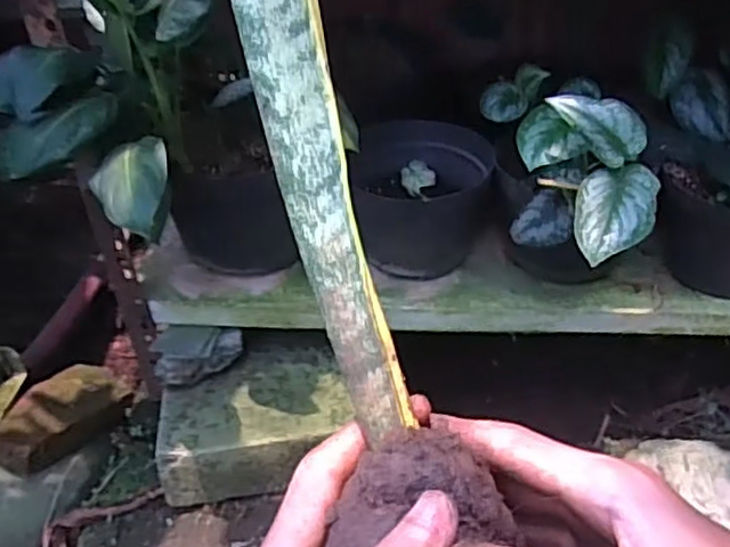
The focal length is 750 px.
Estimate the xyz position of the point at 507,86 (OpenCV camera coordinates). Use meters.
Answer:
(0.155, -0.204, 0.803)

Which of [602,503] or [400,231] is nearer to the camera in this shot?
[602,503]

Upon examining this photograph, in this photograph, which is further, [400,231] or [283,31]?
[400,231]

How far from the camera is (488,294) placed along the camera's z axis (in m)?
0.834

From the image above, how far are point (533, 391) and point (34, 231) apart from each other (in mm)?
867

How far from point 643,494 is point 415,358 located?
3.069ft

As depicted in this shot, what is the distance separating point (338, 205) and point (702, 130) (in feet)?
2.323

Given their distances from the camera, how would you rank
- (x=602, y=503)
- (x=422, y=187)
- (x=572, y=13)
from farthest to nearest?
1. (x=572, y=13)
2. (x=422, y=187)
3. (x=602, y=503)

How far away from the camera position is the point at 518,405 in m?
1.141

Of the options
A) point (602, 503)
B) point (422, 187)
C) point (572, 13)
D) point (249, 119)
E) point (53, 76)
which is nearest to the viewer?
point (602, 503)

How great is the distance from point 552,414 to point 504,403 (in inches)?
2.90

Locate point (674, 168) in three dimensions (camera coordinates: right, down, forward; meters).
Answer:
(0.334, -0.114, 0.786)

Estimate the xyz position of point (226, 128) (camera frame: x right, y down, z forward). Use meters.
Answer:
(-0.153, -0.162, 0.843)

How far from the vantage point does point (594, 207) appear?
0.609 meters

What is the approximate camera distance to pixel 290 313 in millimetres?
833

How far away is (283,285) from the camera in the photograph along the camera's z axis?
85.4 centimetres

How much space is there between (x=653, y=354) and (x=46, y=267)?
96.0 centimetres

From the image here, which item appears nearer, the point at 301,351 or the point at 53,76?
the point at 53,76

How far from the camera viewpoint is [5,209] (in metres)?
1.329

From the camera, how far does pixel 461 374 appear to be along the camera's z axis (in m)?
1.158

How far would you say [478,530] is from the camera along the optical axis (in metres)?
0.221

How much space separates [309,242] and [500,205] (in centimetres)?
67.2

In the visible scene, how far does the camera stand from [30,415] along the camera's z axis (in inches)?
34.59
